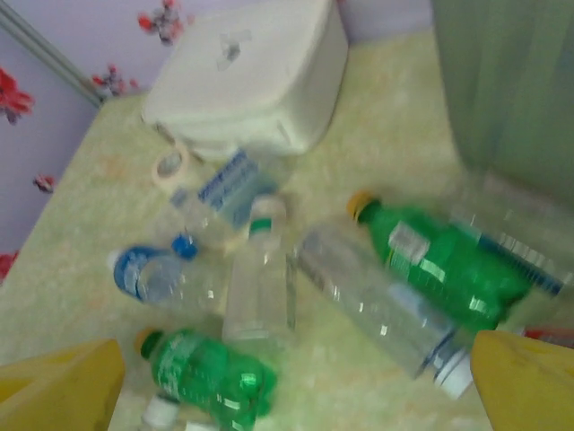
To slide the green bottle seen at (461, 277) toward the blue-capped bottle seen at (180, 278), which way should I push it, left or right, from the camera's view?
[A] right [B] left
B
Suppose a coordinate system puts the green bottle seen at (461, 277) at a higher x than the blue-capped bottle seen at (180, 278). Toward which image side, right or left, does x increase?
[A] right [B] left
A
